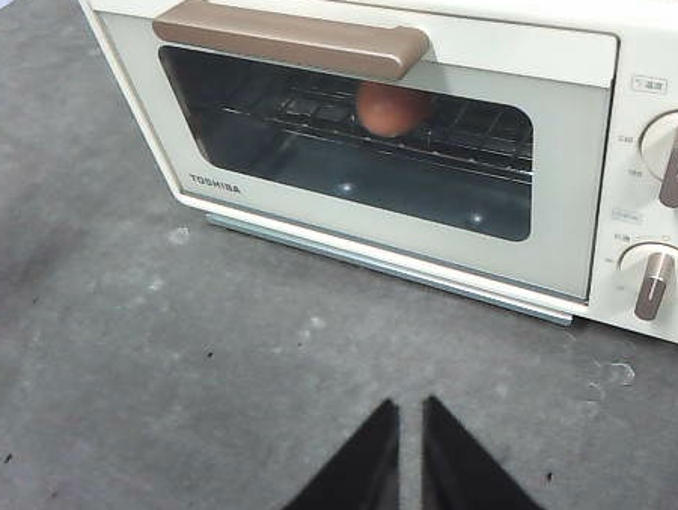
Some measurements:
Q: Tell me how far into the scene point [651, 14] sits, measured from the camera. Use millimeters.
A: 244 mm
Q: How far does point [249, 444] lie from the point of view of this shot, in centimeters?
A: 38.1 cm
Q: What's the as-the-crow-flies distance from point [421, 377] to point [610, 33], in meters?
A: 0.216 m
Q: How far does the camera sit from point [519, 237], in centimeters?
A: 35.8 cm
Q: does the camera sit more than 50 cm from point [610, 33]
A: nope
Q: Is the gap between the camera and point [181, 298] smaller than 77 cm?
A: yep
